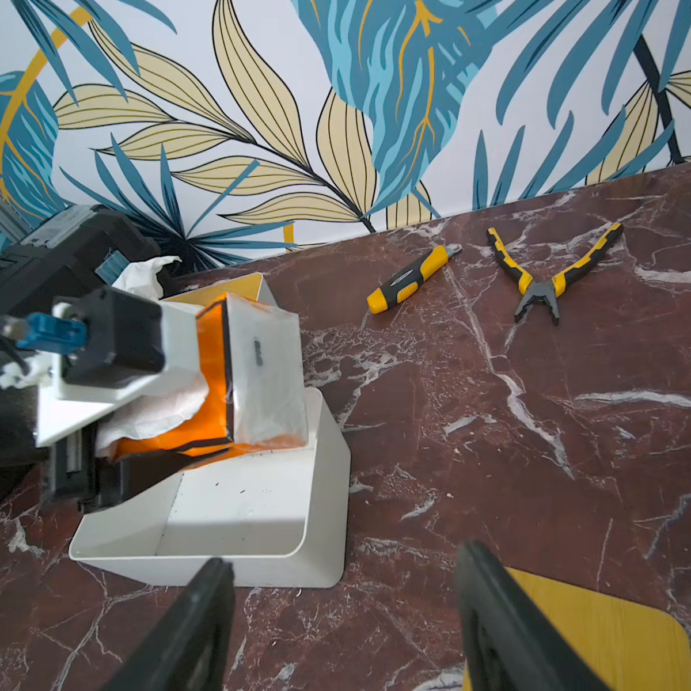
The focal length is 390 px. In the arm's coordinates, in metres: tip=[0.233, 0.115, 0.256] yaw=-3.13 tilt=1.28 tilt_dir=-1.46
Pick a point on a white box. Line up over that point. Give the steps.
White box: pixel (258, 509)
Where the gripper would land: below the image
Gap right in the image ≈ -0.175 m
Gap up in the image ≈ 0.138 m
Image right, in the arm's axes = (cos(yaw), sin(yaw)) = (cos(-3.13), sin(-3.13)) = (-1.000, -0.012)
Image up, in the arm's axes = (-sin(yaw), cos(yaw)) = (0.012, -1.000)
Move = gap right × image right + gap up × image up = -0.175 × (-1.000, -0.012) + 0.138 × (0.012, -1.000) = (0.177, -0.136) m
New position = tip + move = (0.233, 0.115) + (0.177, -0.136) = (0.410, -0.021) m
Distance to move = √(0.177² + (-0.136)²) = 0.223 m
Lined up to begin with (within 0.02 m)? 0.223 ≥ 0.02, so no
